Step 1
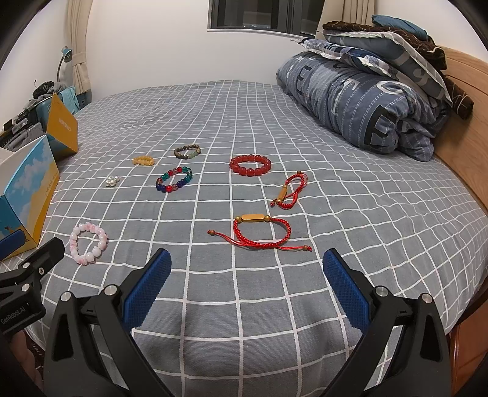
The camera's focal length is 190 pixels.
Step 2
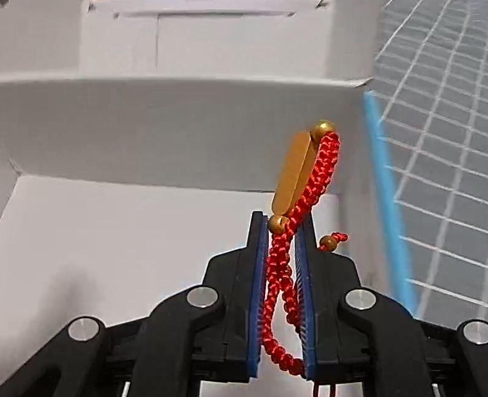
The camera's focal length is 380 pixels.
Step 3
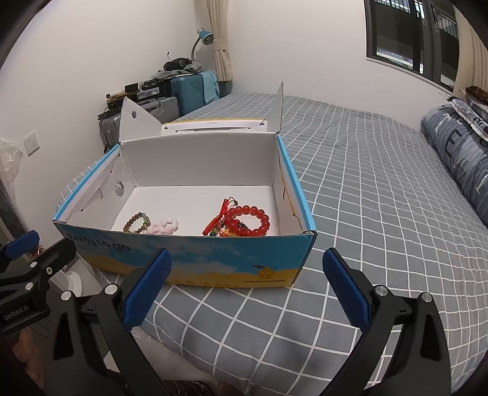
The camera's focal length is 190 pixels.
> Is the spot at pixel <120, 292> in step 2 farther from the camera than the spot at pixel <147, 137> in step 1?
nope
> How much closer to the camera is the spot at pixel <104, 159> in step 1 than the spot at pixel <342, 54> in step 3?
0.456 m
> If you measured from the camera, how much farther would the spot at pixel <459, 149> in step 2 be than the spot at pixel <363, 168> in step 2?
approximately 0.132 m
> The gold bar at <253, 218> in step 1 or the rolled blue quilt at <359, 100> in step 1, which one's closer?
the gold bar
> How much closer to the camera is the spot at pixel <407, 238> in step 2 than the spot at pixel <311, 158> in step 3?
0.238 m
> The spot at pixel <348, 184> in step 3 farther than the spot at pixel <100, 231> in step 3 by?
approximately 0.268 m
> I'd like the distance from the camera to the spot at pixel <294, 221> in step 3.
approximately 0.215 m
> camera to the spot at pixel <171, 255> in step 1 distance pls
approximately 0.191 m
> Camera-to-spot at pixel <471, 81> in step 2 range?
approximately 0.439 m
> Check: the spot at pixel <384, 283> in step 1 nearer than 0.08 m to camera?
nope
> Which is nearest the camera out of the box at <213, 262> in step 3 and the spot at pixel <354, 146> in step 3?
the box at <213, 262> in step 3
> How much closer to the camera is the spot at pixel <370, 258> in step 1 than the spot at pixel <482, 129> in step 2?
0.192 m
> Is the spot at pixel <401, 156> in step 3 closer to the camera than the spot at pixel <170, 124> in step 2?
nope
